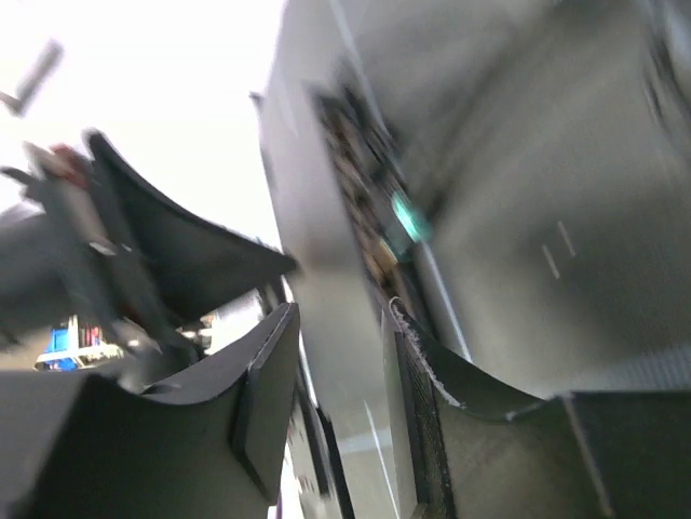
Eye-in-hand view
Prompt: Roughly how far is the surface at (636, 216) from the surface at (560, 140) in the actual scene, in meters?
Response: about 0.03 metres

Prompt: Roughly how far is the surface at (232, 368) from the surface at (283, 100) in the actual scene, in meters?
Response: about 0.31 metres

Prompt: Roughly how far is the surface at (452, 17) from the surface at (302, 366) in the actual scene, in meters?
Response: about 0.28 metres

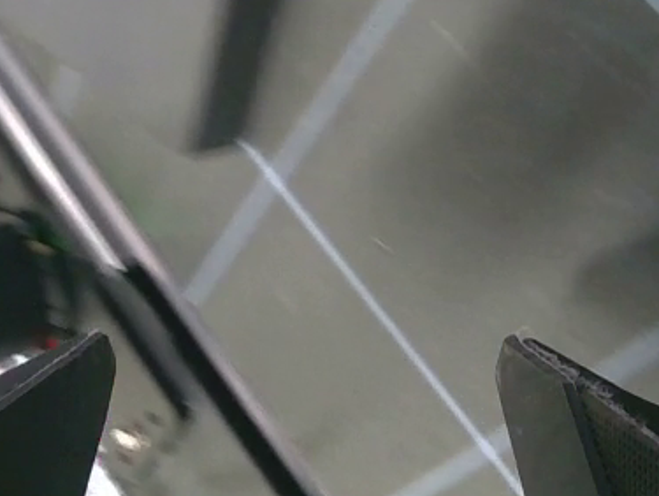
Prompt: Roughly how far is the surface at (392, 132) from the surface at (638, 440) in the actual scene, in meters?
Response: about 0.12 metres

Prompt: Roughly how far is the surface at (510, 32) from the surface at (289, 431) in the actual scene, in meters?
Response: about 0.16 metres

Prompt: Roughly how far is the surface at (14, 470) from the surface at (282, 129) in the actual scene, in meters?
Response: about 0.13 metres

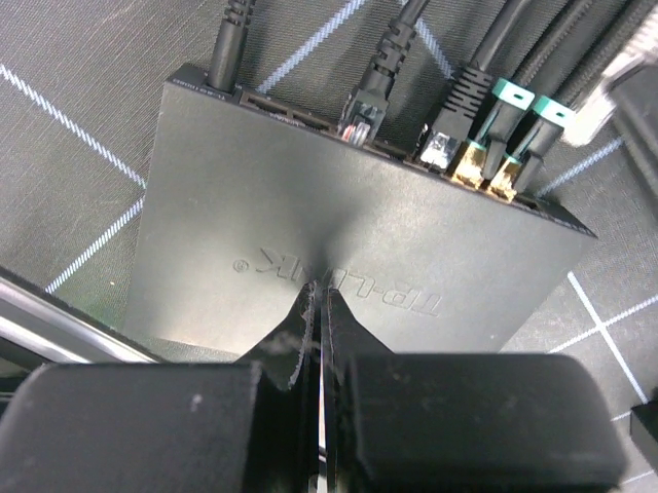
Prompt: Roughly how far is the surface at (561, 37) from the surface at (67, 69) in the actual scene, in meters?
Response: about 0.16 metres

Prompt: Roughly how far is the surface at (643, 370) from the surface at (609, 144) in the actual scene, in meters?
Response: about 0.17 metres

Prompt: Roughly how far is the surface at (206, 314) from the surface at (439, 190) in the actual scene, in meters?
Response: about 0.10 metres

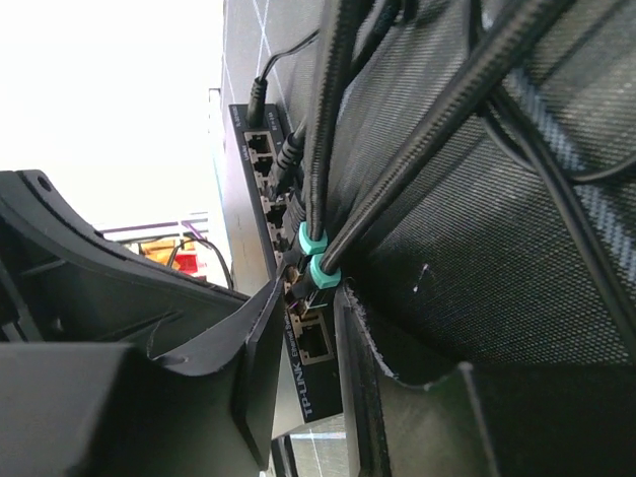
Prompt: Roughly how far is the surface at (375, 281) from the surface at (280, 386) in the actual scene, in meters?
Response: about 0.06 metres

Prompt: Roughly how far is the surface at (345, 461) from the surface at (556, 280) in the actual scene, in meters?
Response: about 0.15 metres

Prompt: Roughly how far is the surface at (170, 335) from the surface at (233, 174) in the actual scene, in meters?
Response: about 0.09 metres

